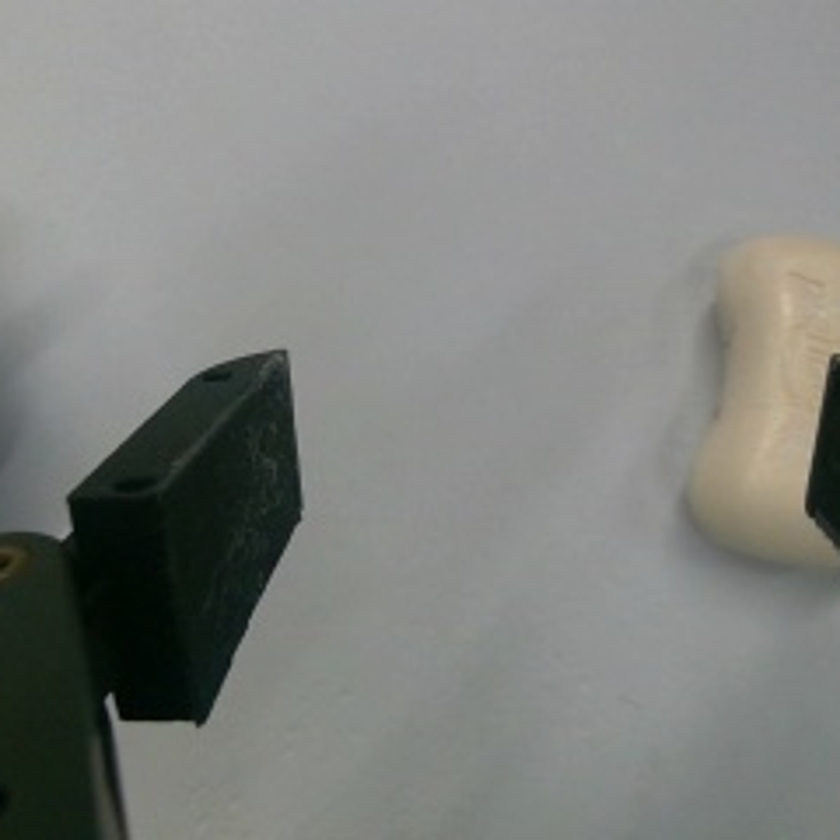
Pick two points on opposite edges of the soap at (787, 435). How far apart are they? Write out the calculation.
Physical size ≈ 8.8 cm
Edges: (769, 558), (816, 240)
Apparent size = √((816 - 769)² + (558 - 240)²) = 321 px
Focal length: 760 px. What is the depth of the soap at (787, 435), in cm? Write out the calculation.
Distance from the camera = focal length · physical size / apparent size = 760 · 8.8 / 321 = 20.8 cm
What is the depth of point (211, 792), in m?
0.194
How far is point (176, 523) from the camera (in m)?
0.075
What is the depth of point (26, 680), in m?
0.059
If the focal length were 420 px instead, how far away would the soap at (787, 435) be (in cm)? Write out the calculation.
Distance from the camera = focal length · physical size / apparent size = 420 · 8.8 / 321 = 11.5 cm
